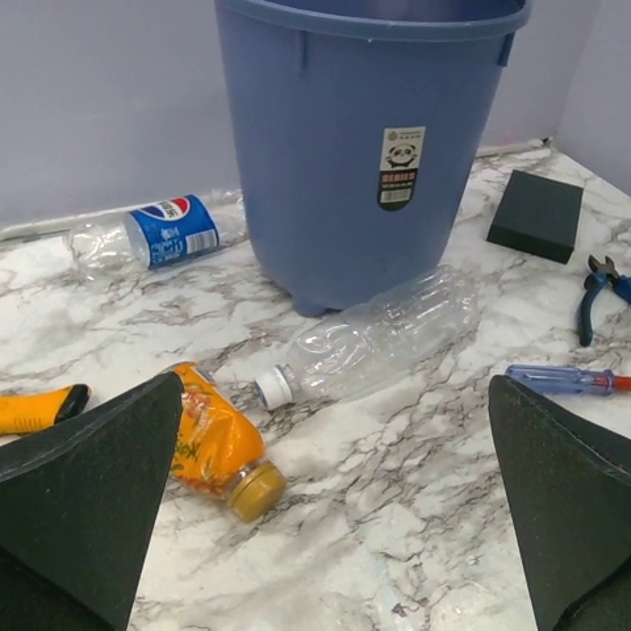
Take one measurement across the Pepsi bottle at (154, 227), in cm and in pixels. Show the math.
True span: about 6.1 cm
Opposite edges: (149, 205), (164, 264)
Span in pixels = sqrt((164 - 149)^2 + (264 - 205)^2) = 61 px
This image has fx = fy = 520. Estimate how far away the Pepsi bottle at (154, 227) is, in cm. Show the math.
Distance = focal length * true span / span in pixels = 520 * 6.1 / 61 = 52.0 cm
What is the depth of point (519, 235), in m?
0.613
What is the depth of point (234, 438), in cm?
34.8
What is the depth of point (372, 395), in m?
0.449
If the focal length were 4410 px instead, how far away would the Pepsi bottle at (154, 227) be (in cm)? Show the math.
Distance = focal length * true span / span in pixels = 4410 * 6.1 / 61 = 441.0 cm
